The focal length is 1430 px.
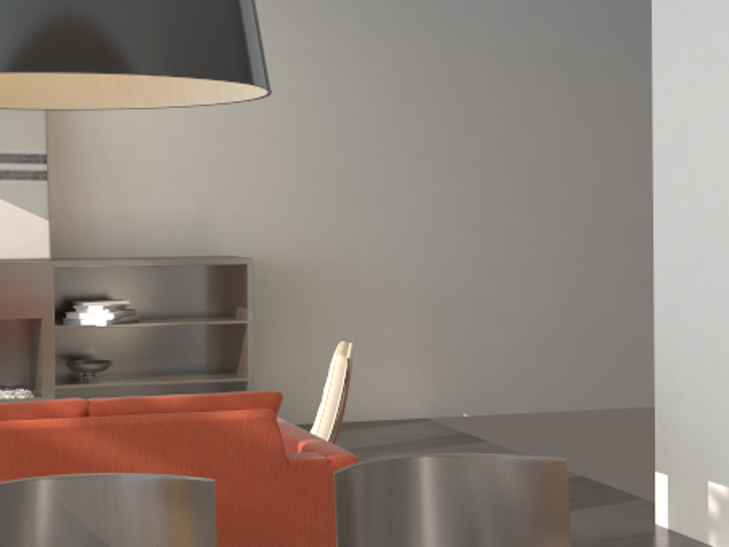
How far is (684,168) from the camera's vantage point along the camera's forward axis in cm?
640

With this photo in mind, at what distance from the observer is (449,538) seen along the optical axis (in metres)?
2.83

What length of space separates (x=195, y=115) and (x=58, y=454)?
17.3 ft

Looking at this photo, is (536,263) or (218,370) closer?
(218,370)

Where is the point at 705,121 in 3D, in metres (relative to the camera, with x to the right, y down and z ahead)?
(1.47, -0.66, 6.24)

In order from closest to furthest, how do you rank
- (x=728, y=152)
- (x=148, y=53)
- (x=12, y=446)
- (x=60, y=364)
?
(x=148, y=53) < (x=12, y=446) < (x=728, y=152) < (x=60, y=364)

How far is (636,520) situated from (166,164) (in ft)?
13.5

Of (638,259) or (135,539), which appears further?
(638,259)

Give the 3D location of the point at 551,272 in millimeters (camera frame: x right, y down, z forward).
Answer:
(1338, -10, 10375)

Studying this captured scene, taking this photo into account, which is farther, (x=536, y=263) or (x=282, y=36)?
(x=536, y=263)

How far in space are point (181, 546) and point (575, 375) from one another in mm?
8087

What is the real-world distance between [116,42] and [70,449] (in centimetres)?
307

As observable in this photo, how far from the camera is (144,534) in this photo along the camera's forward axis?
2615 millimetres

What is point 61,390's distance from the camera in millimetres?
9093

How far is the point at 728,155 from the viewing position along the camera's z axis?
6.08 meters

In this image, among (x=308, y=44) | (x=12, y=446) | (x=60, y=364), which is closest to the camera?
(x=12, y=446)

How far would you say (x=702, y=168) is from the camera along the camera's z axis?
6272mm

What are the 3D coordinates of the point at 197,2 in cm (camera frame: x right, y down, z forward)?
(-20, -32, 165)

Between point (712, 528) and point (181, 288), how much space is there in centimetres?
418

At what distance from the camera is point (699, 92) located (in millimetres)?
6277

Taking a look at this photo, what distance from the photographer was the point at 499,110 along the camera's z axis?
33.4ft

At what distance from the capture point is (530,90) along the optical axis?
10263 mm

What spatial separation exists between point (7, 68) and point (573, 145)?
9.09 metres
